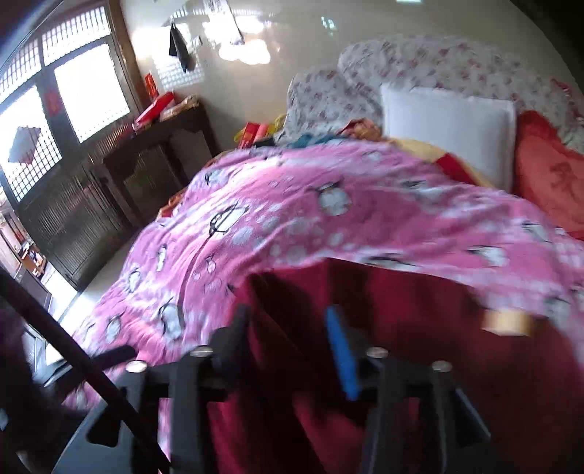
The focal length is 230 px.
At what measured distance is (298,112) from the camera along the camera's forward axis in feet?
2.32

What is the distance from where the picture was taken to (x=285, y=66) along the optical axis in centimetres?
85.0

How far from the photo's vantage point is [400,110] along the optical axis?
1.480 ft

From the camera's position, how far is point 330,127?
0.65m

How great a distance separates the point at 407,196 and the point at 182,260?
266mm

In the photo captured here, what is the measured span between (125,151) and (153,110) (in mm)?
561

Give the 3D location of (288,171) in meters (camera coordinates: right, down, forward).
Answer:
(0.001, -0.101, 0.271)

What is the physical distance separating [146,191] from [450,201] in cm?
242.5

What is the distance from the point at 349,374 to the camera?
69 mm

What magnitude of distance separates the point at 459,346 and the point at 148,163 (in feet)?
8.13

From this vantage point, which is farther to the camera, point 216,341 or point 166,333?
point 166,333

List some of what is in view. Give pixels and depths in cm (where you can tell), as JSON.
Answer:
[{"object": "dark wooden table", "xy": [159, 132], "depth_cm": 120.1}, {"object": "red garment", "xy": [402, 328], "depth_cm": 11.9}, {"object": "tan tag", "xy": [507, 323]}]

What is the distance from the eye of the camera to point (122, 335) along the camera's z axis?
215 millimetres

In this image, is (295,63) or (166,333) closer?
(166,333)

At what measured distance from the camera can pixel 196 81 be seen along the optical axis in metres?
1.19

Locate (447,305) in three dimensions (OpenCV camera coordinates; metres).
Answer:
(0.104, 0.035, 0.116)

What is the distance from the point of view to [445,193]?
22.5cm

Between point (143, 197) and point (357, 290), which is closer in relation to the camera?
point (357, 290)
